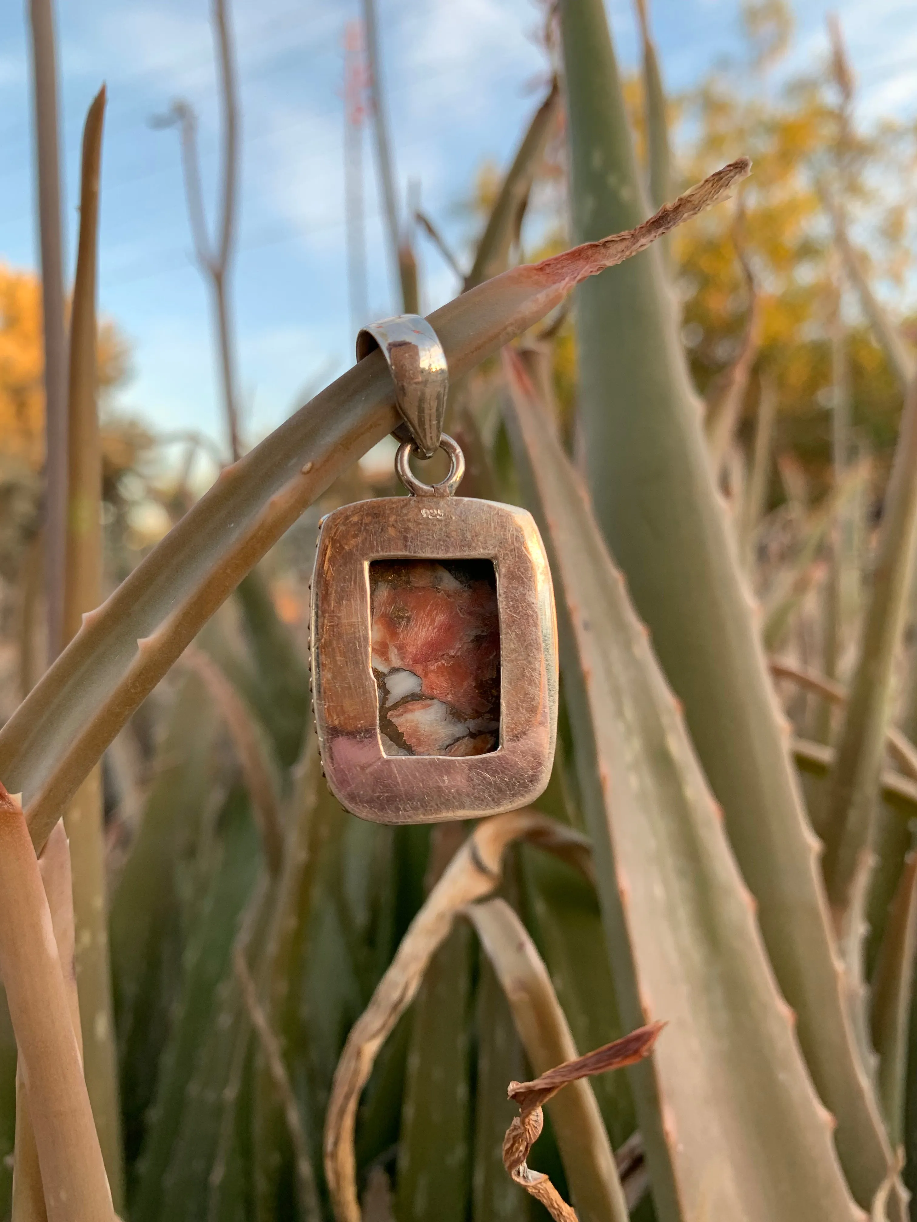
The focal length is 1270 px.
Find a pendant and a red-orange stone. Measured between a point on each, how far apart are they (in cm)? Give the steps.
Pendant: pixel (431, 627), depth: about 13.0 cm
Red-orange stone: pixel (435, 655), depth: about 13.0 cm
Gap in the image plane: about 0.3 cm
Depth gap = 13.0 - 13.0 = 0.0 cm
Total distance = sqrt(gap in the image plane^2 + depth gap^2) = sqrt(0.3^2 + 0.0^2) = 0.3 cm
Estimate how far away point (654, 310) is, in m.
0.177
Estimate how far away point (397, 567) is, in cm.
12.9
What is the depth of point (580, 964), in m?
0.189
